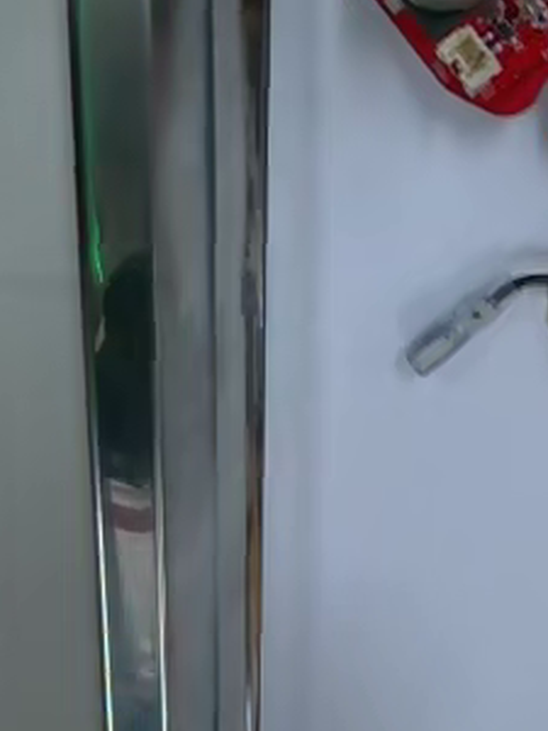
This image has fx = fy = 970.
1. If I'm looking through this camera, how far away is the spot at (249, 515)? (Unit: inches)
around 7 inches
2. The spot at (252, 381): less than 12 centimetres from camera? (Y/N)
N
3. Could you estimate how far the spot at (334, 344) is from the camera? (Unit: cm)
around 17 centimetres
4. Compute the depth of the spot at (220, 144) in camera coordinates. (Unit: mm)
around 147 millimetres
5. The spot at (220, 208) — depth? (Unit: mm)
around 151 millimetres
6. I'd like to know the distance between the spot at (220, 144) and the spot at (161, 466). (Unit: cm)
around 5 centimetres
